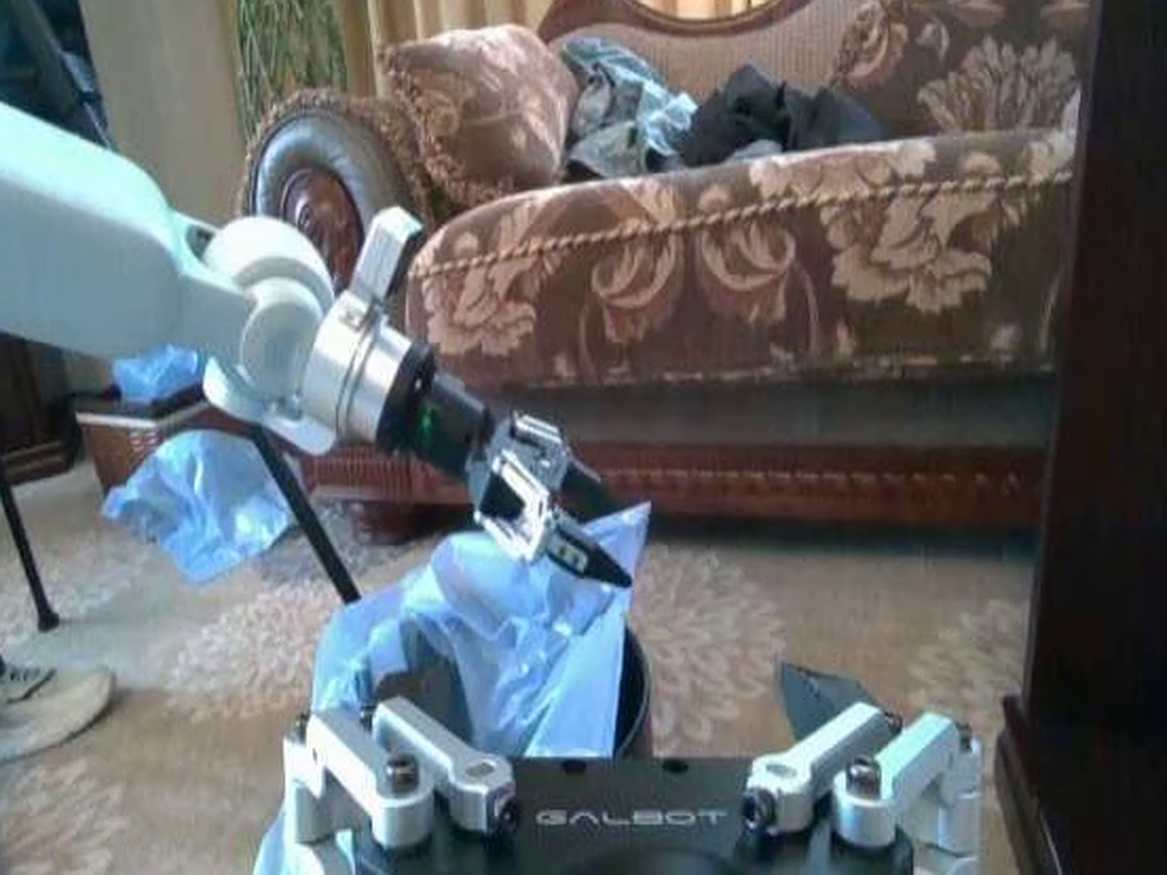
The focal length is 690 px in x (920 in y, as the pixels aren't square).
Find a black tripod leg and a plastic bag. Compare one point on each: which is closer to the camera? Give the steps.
Black tripod leg: at (47, 622), depth ≈ 121.9 cm
Plastic bag: at (201, 495), depth ≈ 145.8 cm
Comparison: 121.9 < 145.8
Answer: black tripod leg
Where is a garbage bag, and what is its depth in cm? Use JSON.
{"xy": [527, 633], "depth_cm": 53.0}
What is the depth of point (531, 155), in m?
1.239
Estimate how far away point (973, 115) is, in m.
1.302
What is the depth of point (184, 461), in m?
1.461
